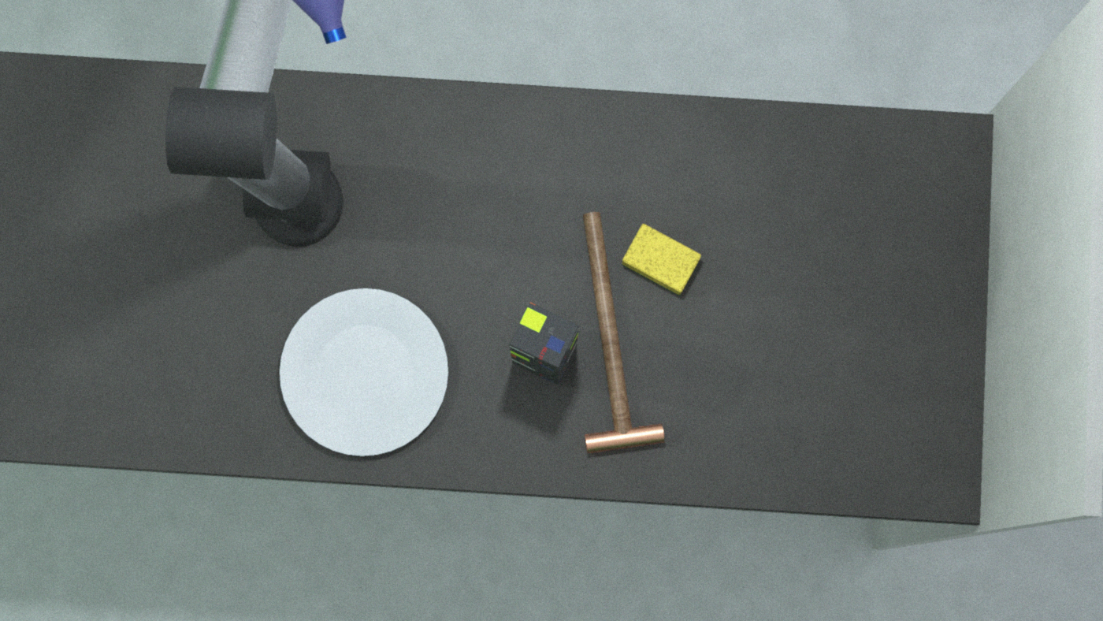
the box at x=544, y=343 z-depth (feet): 8.6
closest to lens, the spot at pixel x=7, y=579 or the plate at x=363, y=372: plate at x=363, y=372
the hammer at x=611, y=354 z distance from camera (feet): 9.2
